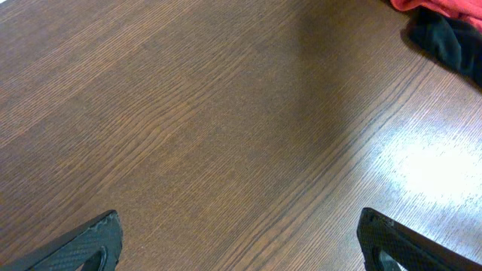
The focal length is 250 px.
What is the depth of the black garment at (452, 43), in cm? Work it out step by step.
True size ~ 5.6 cm
Edges: (442, 62), (465, 23)
Apparent size = sqrt((465 - 442)**2 + (62 - 23)**2) = 45 px
Distance from the camera = focal length * true size / apparent size = 250 * 5.6 / 45 = 31.1 cm
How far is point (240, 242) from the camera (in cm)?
24.4
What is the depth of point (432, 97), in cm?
30.7
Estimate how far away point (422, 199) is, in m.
0.273
